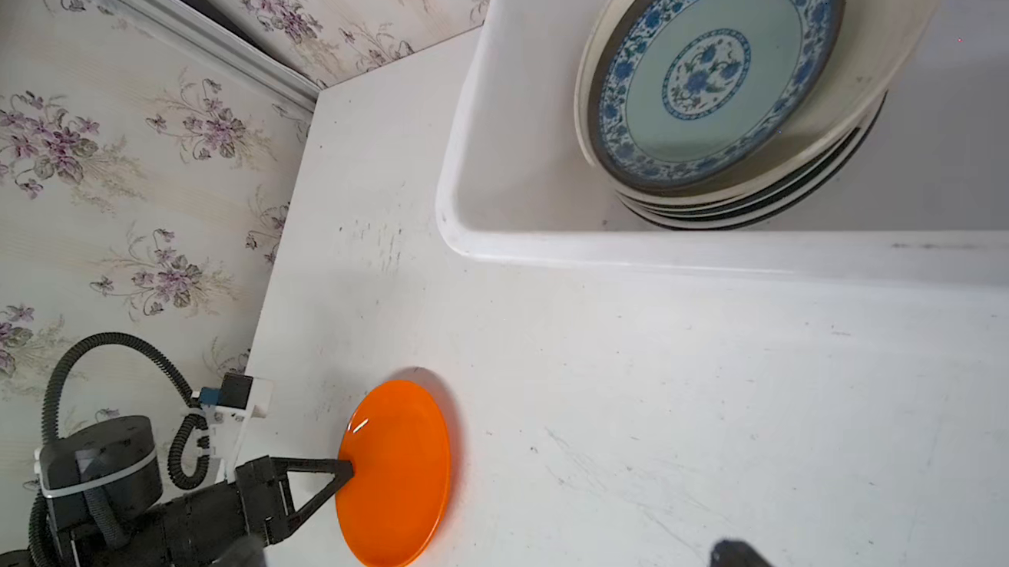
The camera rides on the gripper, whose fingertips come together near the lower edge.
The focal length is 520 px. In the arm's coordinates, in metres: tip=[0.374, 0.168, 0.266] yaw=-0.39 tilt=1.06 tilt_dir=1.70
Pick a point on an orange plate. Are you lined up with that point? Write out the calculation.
Orange plate: at (395, 443)
Where the gripper would land if it went straight down: (793, 520)
Error right in the picture: about -0.323 m
Error up in the picture: about 0.057 m
Picture right, in the arm's axes = (cos(yaw), sin(yaw)) = (cos(-0.39), sin(-0.39)) = (0.925, -0.380)
Picture up, in the arm's axes = (-sin(yaw), cos(yaw)) = (0.380, 0.925)
Move = error right * picture right + error up * picture up = -0.323 * (0.925, -0.380) + 0.057 * (0.380, 0.925) = (-0.277, 0.175) m
Target = tip + move = (0.374, 0.168) + (-0.277, 0.175) = (0.097, 0.343) m
Length of the move = sqrt((-0.277)^2 + 0.175^2) = 0.328 m
Lined up (within 0.02 m)? 0.328 >= 0.02, so no
